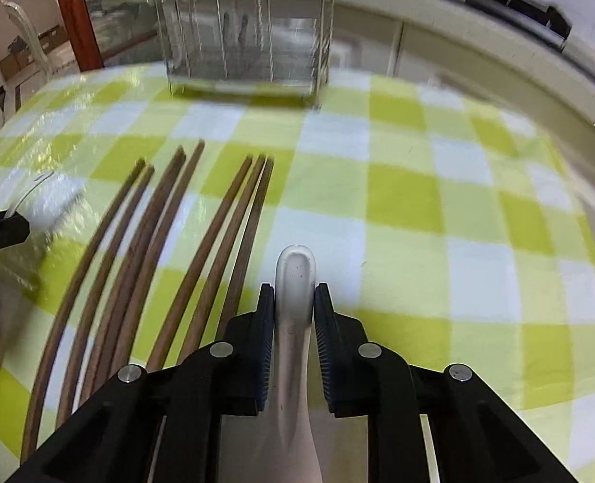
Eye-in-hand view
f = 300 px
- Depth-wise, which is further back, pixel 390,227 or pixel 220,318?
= pixel 390,227
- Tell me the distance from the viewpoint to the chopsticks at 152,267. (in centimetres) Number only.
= 16.2
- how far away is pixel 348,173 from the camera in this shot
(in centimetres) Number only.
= 20.7
